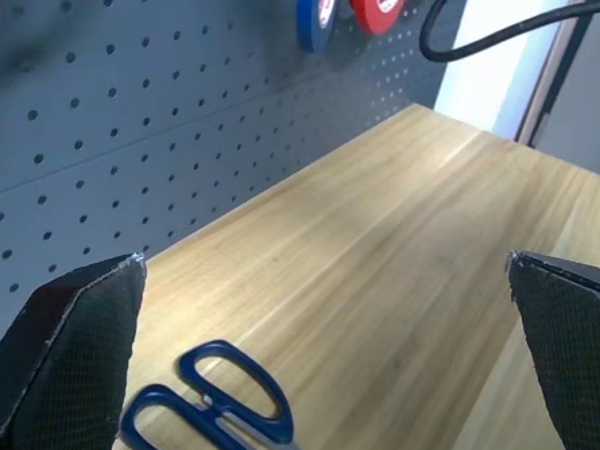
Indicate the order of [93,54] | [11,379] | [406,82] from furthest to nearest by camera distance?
[406,82] → [93,54] → [11,379]

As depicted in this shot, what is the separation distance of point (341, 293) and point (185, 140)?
164 millimetres

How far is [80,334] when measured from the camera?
0.072 m

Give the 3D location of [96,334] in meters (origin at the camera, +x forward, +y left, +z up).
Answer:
(0.076, 0.030, -0.016)

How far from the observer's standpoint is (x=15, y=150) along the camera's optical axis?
0.909ft

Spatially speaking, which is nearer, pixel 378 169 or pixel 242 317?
pixel 242 317

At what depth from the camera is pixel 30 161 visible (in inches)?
11.33

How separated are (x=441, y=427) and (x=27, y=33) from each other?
315 mm

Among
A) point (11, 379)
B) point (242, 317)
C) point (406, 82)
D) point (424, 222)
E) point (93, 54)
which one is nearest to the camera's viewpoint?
point (11, 379)

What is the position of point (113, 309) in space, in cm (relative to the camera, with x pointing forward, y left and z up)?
(8.6, 3.0, -1.4)

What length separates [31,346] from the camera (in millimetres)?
65

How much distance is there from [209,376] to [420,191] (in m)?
0.309

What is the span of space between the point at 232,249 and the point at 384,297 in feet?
0.407

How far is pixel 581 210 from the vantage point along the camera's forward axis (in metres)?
0.575

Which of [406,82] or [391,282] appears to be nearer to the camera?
[391,282]

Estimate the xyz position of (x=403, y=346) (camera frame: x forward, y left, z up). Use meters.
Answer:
(0.371, -0.072, -0.085)

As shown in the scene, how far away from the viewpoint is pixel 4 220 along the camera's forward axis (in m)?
0.293

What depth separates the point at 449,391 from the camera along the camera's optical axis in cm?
34.7

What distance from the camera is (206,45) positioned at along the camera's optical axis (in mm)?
358

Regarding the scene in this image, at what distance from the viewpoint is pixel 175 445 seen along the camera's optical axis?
0.947 ft

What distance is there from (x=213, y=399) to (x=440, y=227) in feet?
0.919

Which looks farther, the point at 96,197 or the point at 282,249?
the point at 282,249

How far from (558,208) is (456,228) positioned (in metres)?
0.146
